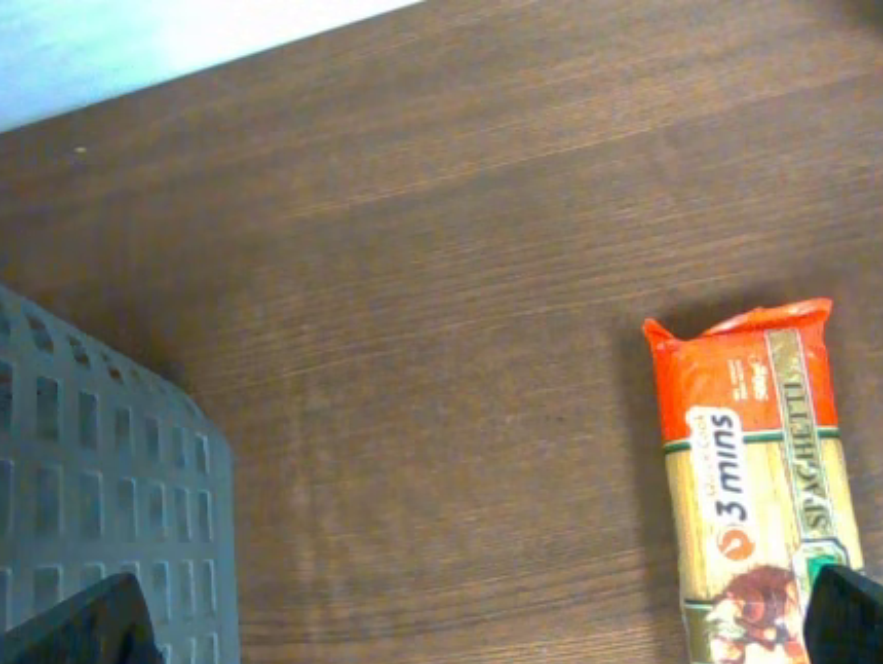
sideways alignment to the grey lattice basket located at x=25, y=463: Left 15.8 centimetres
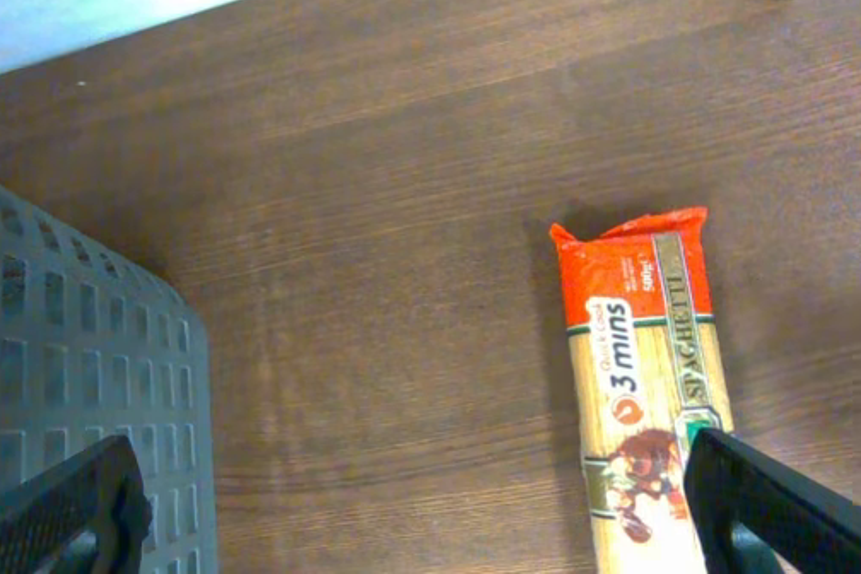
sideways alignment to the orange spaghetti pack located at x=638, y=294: Right 13.0 centimetres
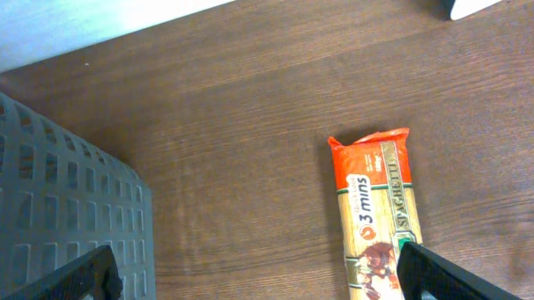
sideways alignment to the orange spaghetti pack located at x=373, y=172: Right 13.0 centimetres
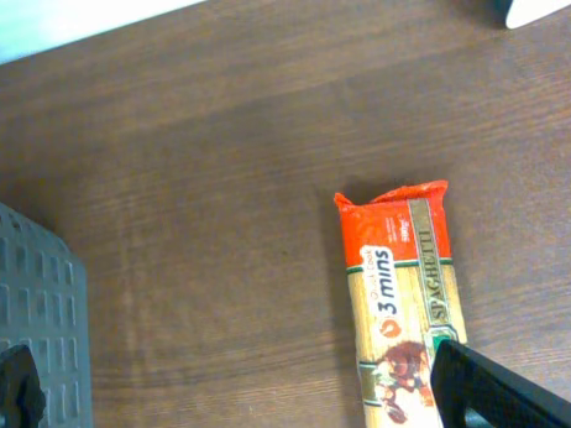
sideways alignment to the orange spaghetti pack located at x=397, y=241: Right 13.0 centimetres
